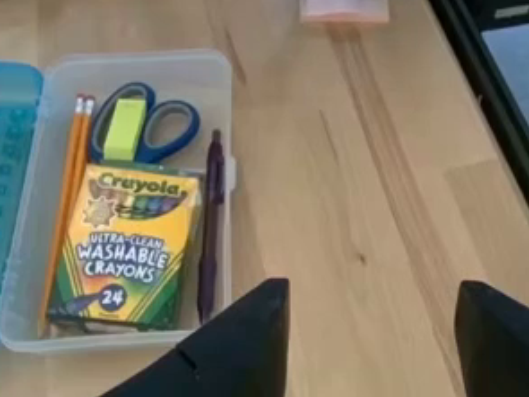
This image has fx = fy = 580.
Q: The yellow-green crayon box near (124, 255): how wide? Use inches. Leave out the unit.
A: 2.9
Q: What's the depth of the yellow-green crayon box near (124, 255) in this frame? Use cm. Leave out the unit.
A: 34.4
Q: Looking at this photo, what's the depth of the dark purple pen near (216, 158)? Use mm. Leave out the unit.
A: 397
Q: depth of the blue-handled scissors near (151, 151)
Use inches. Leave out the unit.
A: 16.2
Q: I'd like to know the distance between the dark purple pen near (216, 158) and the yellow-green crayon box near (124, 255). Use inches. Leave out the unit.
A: 3.6
